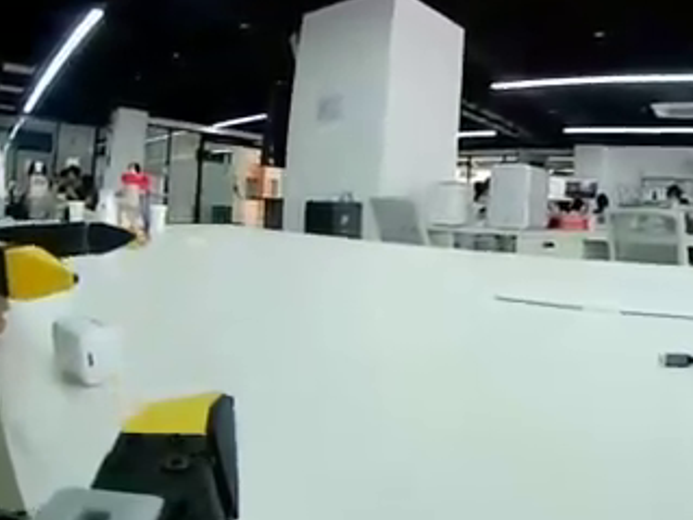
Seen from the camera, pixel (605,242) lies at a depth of 2.24 m.
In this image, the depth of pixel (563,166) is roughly 4.72 m.
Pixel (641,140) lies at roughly 4.42 m from the camera.
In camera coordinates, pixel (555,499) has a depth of 0.16 m.
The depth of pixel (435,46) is 3.43 m.
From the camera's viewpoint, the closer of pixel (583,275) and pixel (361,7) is pixel (583,275).
